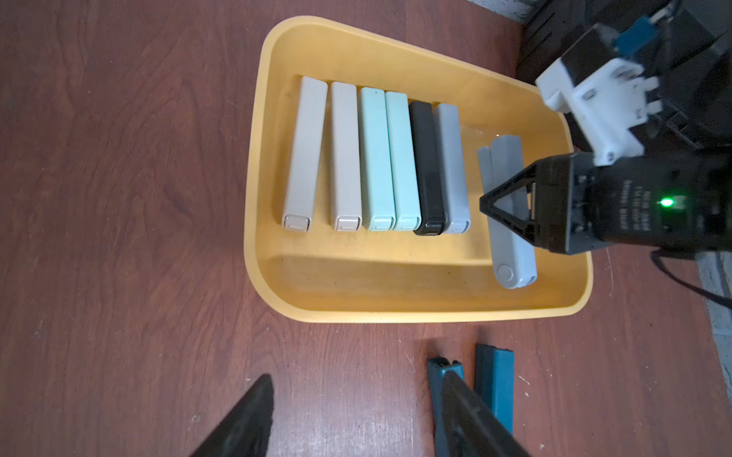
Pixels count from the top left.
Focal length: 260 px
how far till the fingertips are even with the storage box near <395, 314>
8.8 centimeters along the approach axis.

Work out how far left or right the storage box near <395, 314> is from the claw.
Looks like 2.6 centimeters right.

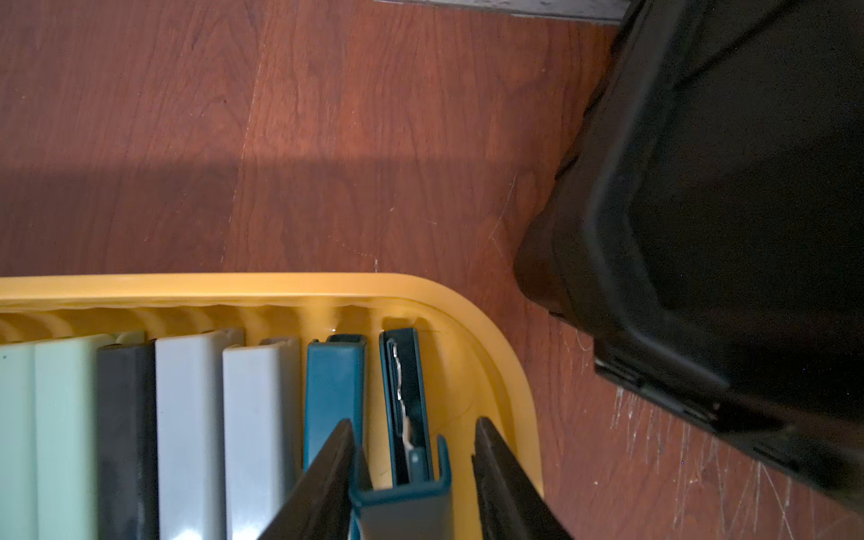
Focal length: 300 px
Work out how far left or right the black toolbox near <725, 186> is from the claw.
Looks like 4.8 centimeters right.

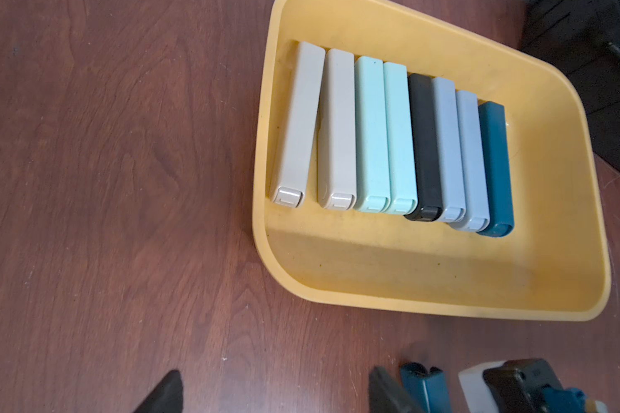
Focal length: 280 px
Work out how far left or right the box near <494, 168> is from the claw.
Looks like 22.3 centimeters right.

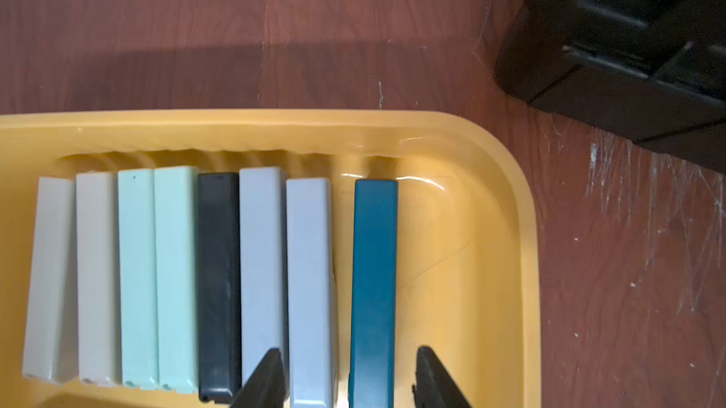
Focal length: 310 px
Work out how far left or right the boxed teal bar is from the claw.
Looks like 1.1 centimeters right.

